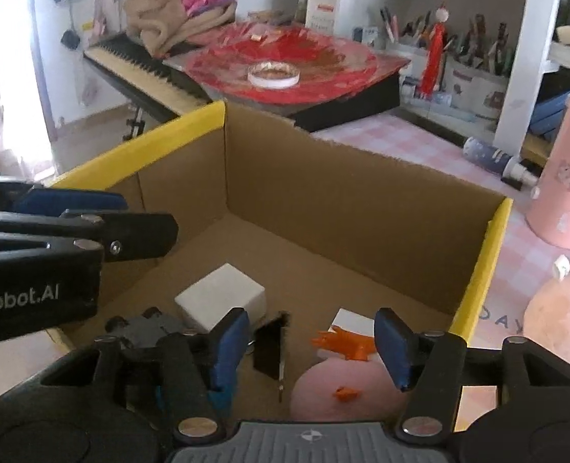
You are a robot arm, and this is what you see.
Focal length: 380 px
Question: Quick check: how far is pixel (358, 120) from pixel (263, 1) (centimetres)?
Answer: 63.7 centimetres

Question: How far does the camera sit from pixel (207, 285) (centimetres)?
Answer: 26.8 centimetres

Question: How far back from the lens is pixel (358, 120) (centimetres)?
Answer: 58.6 centimetres

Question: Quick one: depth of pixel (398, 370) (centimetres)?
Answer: 9.8 centimetres

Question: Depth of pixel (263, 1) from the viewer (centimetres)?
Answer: 95.9 centimetres

